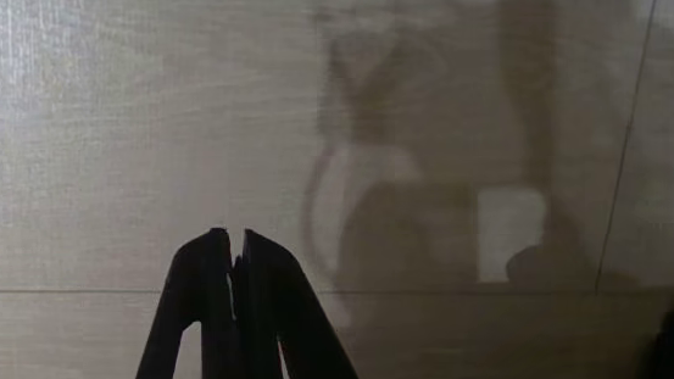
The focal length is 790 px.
How far is point [110, 305] from where the picture was taken in cm?
=> 49.0 centimetres.
Estimate the distance that separates point [110, 305] and point [128, 173]. I need it in cm.
=> 8.7 centimetres.
does the camera sit more than 30 centimetres from point [656, 187]
Answer yes or no.
=> Yes.
camera to point [668, 357] distance pls
I need it in cm.
=> 53.7 centimetres.
Find the depth of point [128, 173]. I need it in cm.
=> 47.4 centimetres.
So how far away from us is point [432, 190] in this picture in cm?
=> 51.2 centimetres.
Checking: how far is point [655, 360] from my camera right now in cm?
=> 55.8 centimetres.
How distant is point [655, 360] from point [656, 187] in cm?
=> 11.4 centimetres.
